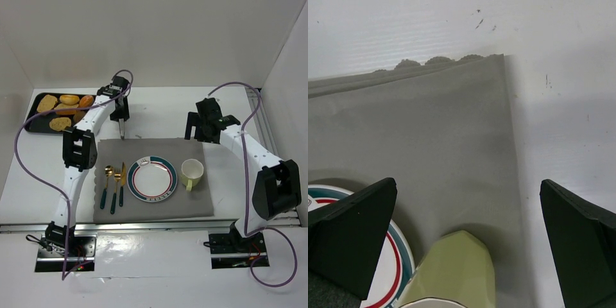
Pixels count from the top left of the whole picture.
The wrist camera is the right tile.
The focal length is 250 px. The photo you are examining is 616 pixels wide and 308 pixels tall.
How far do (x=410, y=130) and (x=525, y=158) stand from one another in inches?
4.88

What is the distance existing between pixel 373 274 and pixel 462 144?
158mm

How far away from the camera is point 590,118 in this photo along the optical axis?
0.244m

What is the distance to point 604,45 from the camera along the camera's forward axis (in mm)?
227

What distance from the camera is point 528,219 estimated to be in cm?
27.8

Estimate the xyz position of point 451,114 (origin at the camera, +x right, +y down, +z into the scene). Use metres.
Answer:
(-0.010, -0.039, 0.250)

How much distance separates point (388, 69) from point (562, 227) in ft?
0.762

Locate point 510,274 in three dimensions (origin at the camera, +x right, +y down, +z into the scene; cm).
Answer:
(5.5, 13.7, 28.4)

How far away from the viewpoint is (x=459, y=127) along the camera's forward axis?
254mm

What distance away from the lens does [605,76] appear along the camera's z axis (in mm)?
233

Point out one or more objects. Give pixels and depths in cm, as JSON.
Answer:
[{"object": "cup", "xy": [458, 270], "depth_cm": 21.3}]

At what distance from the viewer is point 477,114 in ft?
0.805

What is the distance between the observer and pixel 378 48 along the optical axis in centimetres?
26.0

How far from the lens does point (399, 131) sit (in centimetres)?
26.5

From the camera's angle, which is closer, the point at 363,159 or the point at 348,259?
the point at 348,259

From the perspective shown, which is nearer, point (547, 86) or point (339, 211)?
point (339, 211)

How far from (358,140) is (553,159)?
0.208 m

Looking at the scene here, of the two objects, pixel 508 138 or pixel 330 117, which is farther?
pixel 330 117
